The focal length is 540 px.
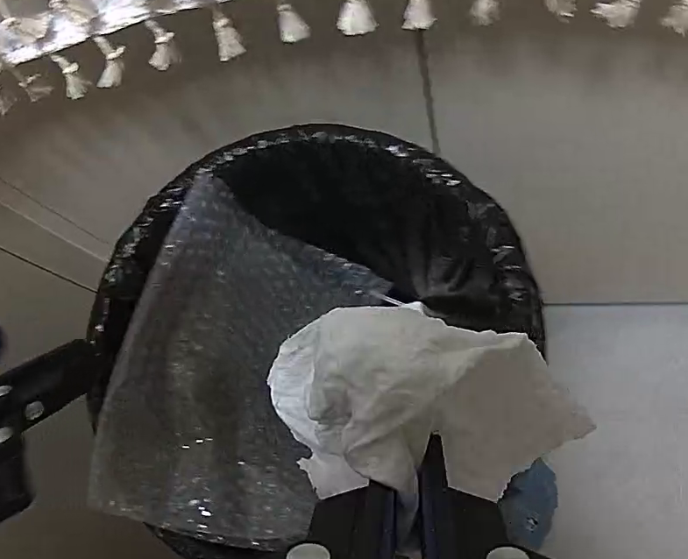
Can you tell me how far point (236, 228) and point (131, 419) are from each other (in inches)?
5.72

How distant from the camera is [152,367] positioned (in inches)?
12.12

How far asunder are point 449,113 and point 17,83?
27.1 cm

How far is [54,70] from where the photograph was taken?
250 millimetres

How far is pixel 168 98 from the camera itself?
33.1 centimetres

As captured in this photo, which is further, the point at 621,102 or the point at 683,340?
the point at 683,340

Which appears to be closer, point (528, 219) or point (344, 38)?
point (344, 38)

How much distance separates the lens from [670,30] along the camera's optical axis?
22.5 centimetres

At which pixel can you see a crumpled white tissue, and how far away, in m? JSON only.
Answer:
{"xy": [417, 382], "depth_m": 0.105}

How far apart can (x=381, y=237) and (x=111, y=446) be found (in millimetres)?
255

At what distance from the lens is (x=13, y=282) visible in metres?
0.50

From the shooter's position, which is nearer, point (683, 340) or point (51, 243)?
point (51, 243)

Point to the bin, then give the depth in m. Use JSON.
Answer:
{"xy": [452, 215], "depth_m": 0.324}

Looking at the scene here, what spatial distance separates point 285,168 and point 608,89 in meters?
0.22

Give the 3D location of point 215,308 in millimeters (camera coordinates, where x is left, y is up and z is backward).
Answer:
(84, -18, -344)

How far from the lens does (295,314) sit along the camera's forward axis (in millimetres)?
389

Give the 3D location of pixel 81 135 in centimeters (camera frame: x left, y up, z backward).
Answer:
(20.3, 11.2, -37.0)

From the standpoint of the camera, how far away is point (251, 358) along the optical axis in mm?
351

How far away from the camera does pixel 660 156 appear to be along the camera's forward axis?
1.160ft
